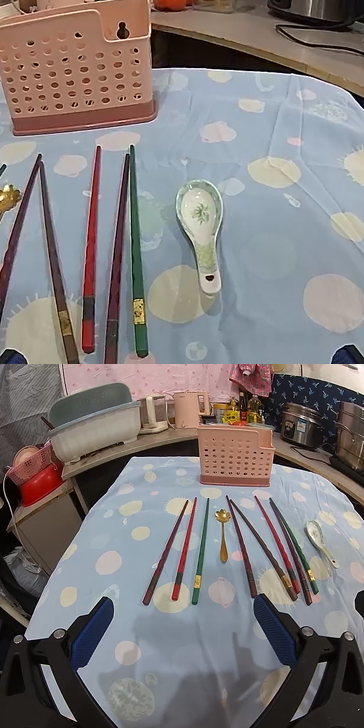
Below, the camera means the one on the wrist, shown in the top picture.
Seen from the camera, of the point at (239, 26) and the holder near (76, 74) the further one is the point at (239, 26).
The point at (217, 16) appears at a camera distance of 0.90 m.
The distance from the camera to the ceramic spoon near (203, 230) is 0.29 m.
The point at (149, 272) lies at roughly 0.26 m from the camera.
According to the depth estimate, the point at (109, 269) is 0.26 m from the camera.
